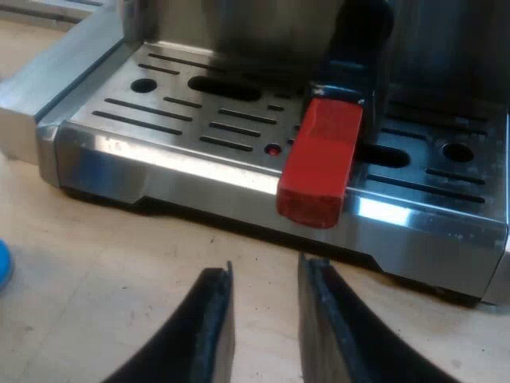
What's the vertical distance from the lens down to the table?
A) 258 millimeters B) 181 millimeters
A) 258 millimeters

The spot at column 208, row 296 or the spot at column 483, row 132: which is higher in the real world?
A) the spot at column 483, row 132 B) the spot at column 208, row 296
B) the spot at column 208, row 296

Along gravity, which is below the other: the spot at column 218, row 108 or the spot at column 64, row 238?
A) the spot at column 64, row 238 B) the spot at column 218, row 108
A) the spot at column 64, row 238

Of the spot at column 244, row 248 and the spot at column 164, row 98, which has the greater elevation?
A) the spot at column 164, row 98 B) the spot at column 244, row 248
A) the spot at column 164, row 98

